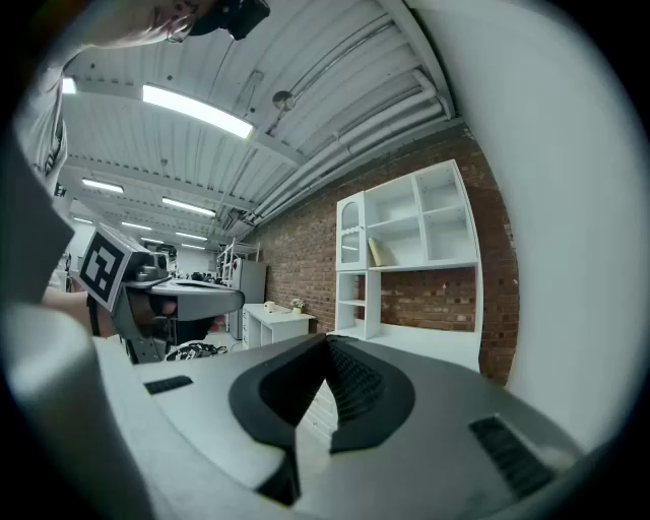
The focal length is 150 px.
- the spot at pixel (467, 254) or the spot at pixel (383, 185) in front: The spot at pixel (467, 254)
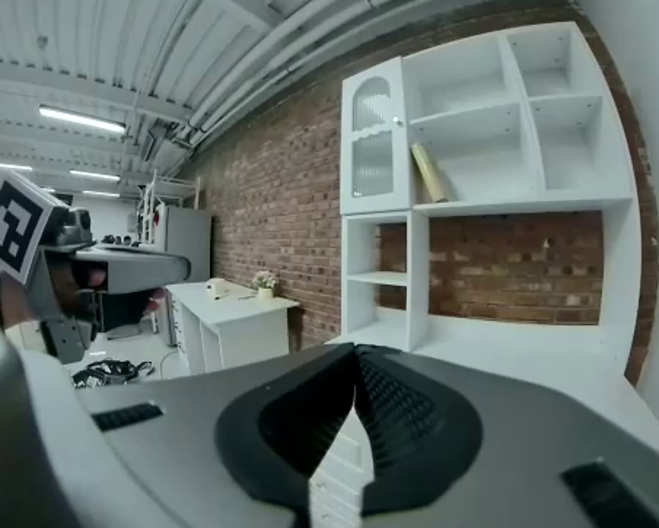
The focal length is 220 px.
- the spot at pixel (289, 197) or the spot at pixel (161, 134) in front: The spot at pixel (289, 197)
